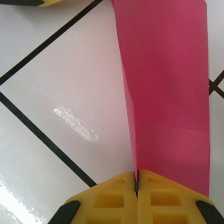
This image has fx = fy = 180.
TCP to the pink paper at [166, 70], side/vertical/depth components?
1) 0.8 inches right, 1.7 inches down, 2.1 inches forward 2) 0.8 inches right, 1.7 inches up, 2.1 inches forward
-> 2) 0.8 inches right, 1.7 inches up, 2.1 inches forward
